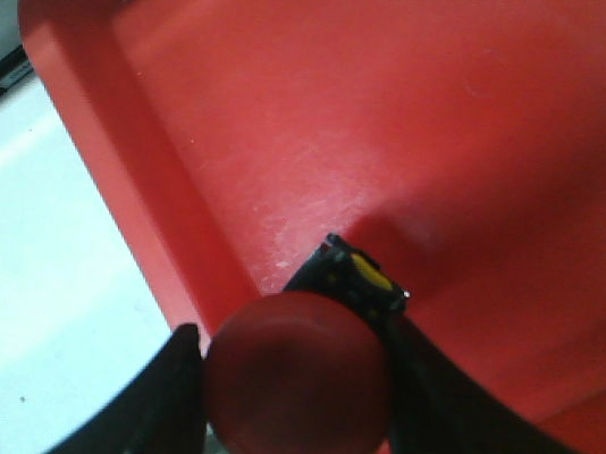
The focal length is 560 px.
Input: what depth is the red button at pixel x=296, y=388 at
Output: 9.8 cm
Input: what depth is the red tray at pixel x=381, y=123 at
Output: 20.8 cm
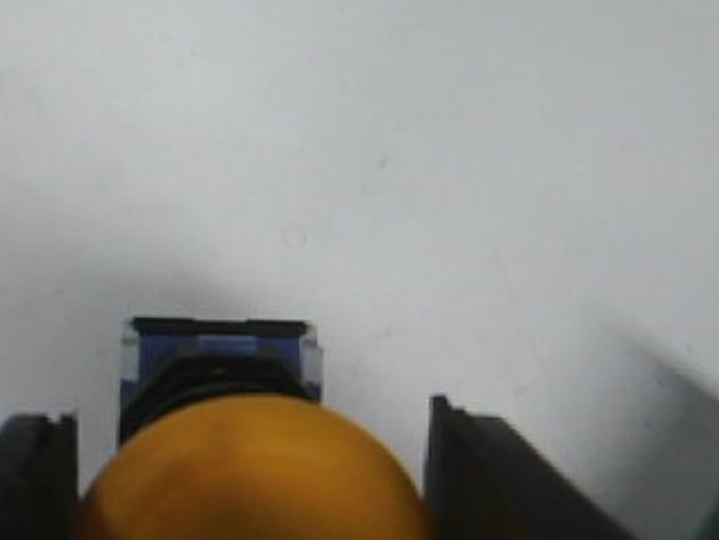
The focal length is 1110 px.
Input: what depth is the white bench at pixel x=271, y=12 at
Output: 23.7 cm
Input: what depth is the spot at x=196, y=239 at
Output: 23.4 cm
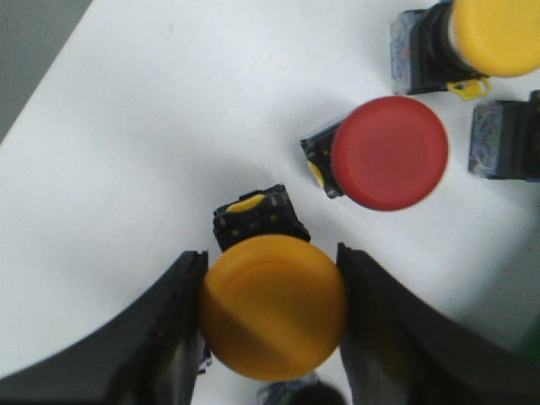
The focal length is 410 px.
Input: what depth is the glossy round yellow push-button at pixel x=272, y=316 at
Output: 10.6 cm
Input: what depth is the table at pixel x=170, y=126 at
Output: 20.2 cm
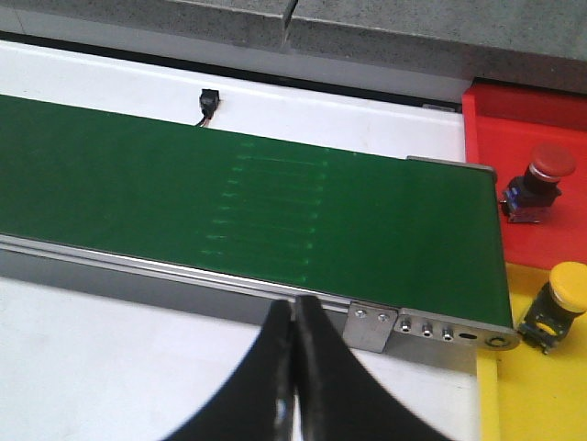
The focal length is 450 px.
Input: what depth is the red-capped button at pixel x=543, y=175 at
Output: 39.9 cm
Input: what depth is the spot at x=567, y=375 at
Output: 35.3 cm
